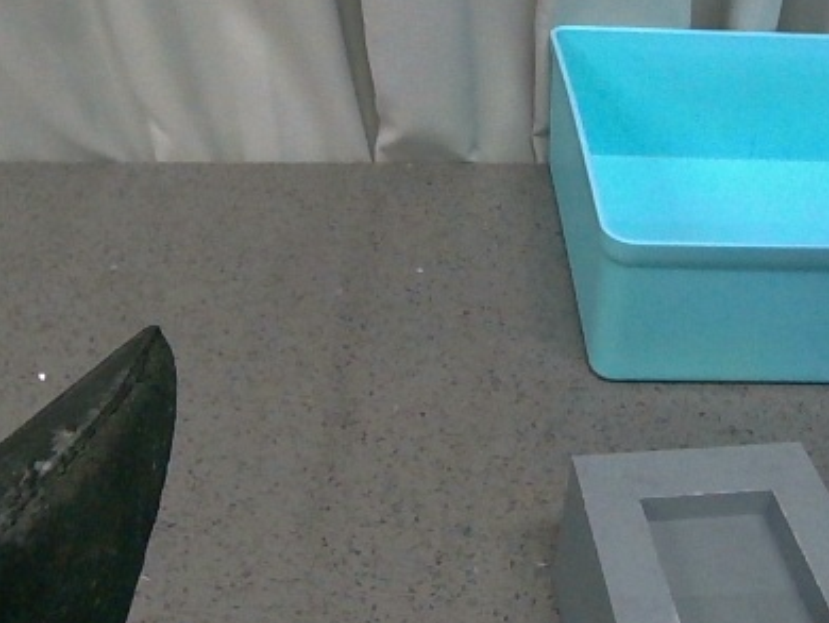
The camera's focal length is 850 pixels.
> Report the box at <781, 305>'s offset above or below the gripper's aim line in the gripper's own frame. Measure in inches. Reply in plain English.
You'd move 7.2 inches down.
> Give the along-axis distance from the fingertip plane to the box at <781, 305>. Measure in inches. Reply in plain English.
That'd be 9.6 inches.
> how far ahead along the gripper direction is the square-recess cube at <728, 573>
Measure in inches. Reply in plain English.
Looks like 4.2 inches.
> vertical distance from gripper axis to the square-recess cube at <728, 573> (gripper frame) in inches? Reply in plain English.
7.6 inches down.
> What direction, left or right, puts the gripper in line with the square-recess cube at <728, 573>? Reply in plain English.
Right, I think.
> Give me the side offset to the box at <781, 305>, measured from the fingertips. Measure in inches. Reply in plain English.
6.1 inches right or so.
